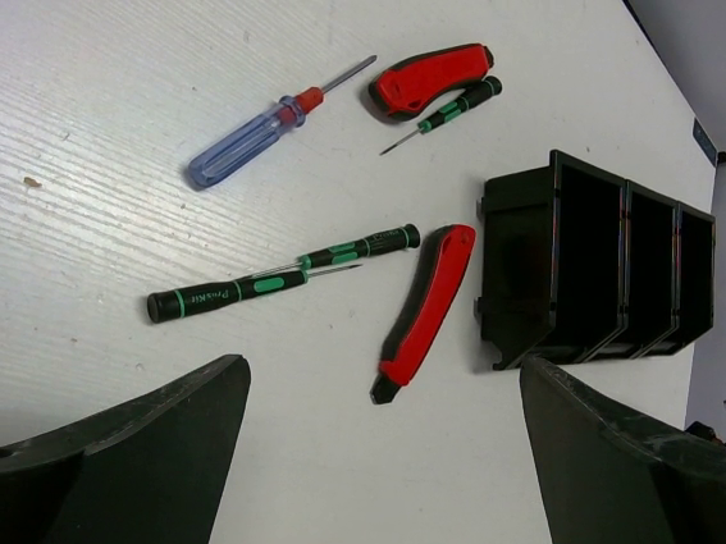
**If the black three-compartment tray seen at [602, 263] were pushed a little toward the right edge of the frame, would it get farther from the centre?**
yes

**Would at least one of these be false in the camera view: 'the blue-handled screwdriver seen at [263, 128] is right of the gripper', 'the gripper is left of the blue-handled screwdriver seen at [263, 128]'?**
yes

**Moving rightward in the image from the small black screwdriver seen at [448, 113], is the gripper heading away from or toward the blue-handled screwdriver seen at [263, 128]?**
away from

**Does a leftward nudge carry the black three-compartment tray seen at [602, 263] toward the centre or away from the centre of the image?**
toward the centre

